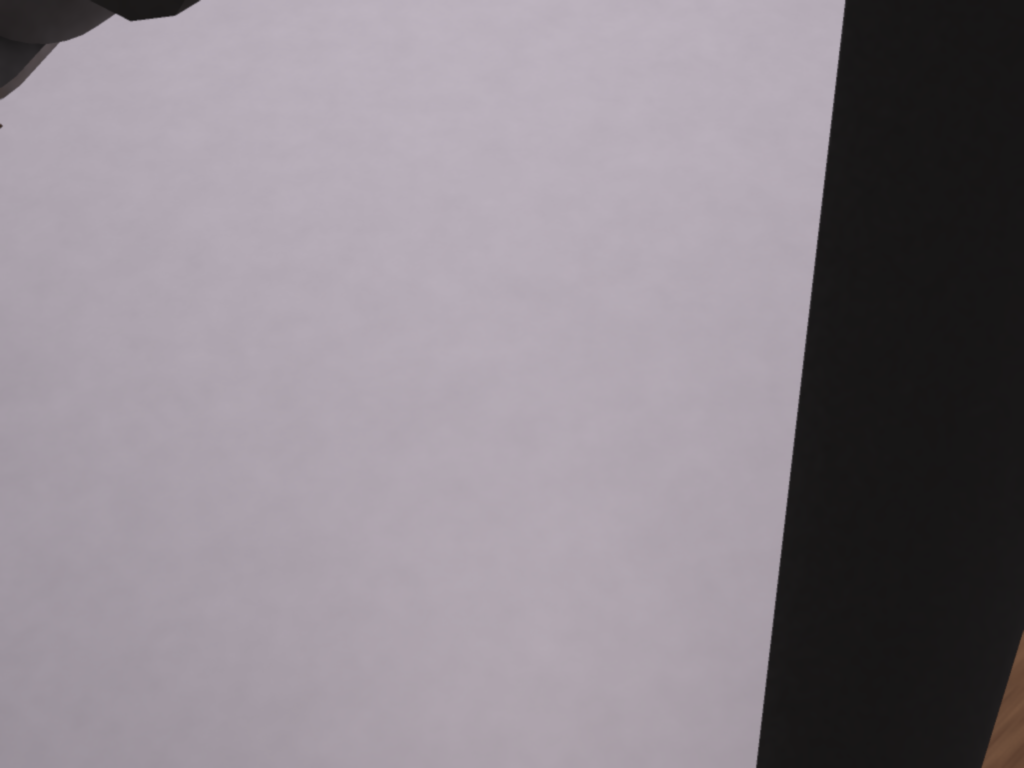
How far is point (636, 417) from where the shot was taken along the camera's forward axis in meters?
1.757

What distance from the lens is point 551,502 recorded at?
1678mm

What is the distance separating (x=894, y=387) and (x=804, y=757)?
14.1 centimetres

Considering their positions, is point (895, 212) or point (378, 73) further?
point (378, 73)

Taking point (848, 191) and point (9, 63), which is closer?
point (848, 191)

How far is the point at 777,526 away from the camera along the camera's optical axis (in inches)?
64.71

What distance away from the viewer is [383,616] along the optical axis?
1.585 metres

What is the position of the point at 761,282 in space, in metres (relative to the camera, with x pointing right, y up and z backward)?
(0.294, 0.120, -1.899)

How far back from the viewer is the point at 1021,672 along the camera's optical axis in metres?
0.760

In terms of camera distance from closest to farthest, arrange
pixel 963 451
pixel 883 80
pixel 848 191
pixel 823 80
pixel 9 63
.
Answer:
pixel 883 80
pixel 848 191
pixel 963 451
pixel 9 63
pixel 823 80

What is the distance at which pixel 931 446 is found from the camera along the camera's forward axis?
12.36 inches

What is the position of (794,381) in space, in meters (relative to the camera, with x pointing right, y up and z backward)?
(0.313, 0.003, -1.785)

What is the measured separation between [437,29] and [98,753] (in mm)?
1200

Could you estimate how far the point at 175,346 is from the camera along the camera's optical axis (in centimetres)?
186.3

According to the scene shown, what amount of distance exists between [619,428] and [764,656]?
0.324 m

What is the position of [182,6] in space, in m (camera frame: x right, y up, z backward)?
(-0.065, 0.074, -0.315)

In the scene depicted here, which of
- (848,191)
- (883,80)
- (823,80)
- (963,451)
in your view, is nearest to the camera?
(883,80)

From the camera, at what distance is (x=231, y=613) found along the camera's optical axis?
159.5 centimetres

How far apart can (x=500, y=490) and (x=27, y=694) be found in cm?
51.1

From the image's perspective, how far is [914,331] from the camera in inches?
11.64

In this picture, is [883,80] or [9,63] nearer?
[883,80]

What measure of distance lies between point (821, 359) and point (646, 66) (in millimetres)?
1939

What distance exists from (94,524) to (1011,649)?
4.650 ft
